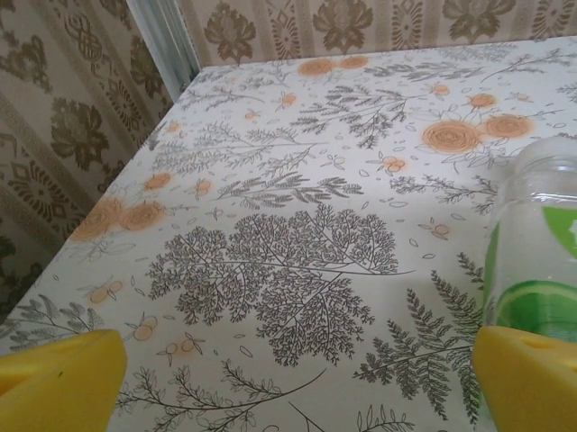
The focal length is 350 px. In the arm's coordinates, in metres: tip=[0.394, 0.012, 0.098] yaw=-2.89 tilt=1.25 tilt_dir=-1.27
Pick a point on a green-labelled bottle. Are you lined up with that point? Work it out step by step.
Green-labelled bottle: pixel (541, 261)
Going straight down, the gripper lands at: (329, 428)
Gap right in the picture ~ 0.085 m
Gap up in the picture ~ 0.035 m
Picture right, in the arm's axes = (cos(yaw), sin(yaw)) = (cos(-2.89), sin(-2.89)) = (-0.969, -0.249)
Picture up, in the arm's axes = (-sin(yaw), cos(yaw)) = (0.249, -0.969)
Move = gap right * picture right + gap up * picture up = 0.085 * (-0.969, -0.249) + 0.035 * (0.249, -0.969) = (-0.074, -0.055) m
New position = tip + move = (0.394, 0.012) + (-0.074, -0.055) = (0.320, -0.043) m
Length of the move = sqrt((-0.074)**2 + (-0.055)**2) = 0.092 m
Lined up (within 0.02 m)? 0.092 >= 0.02, so no
